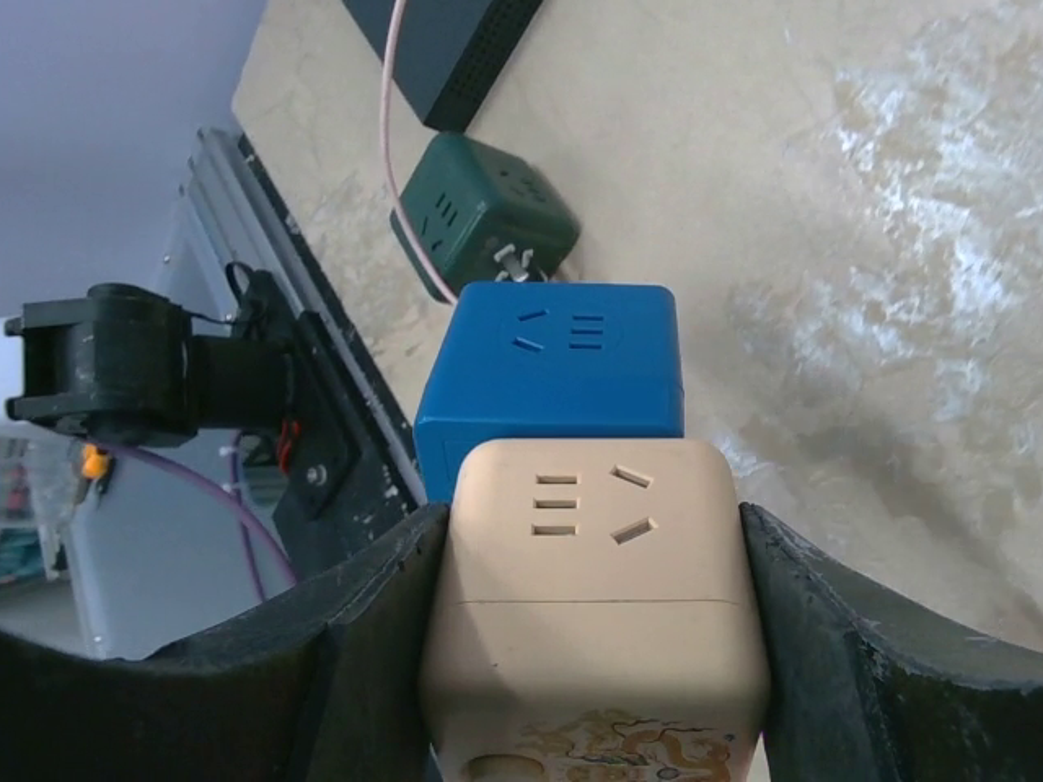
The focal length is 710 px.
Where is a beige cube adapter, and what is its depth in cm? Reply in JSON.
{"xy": [597, 658], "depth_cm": 10.3}
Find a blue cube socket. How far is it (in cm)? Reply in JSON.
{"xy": [558, 359], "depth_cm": 16.6}
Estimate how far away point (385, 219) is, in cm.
43.6
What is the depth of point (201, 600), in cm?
59.6
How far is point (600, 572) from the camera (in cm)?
11.5
